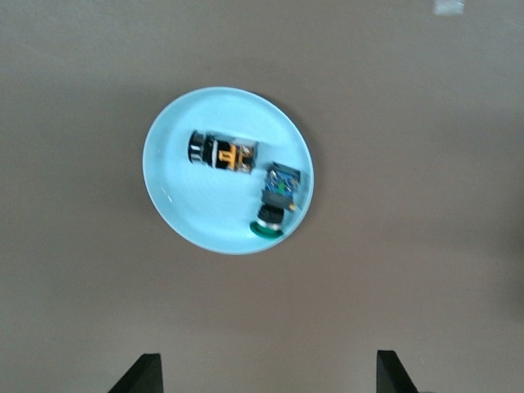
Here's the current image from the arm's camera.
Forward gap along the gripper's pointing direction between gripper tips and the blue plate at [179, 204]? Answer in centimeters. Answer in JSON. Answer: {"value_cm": 26.6}
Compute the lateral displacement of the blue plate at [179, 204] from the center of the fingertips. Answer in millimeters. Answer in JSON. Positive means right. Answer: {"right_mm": -125}
